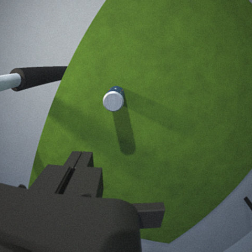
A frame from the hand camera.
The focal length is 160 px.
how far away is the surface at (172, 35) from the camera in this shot 435 millimetres
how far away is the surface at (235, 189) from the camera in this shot 1774 millimetres
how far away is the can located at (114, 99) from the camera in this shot 380 millimetres
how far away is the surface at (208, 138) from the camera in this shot 567 millimetres
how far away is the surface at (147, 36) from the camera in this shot 439 millimetres
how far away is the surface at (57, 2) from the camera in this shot 998 millimetres
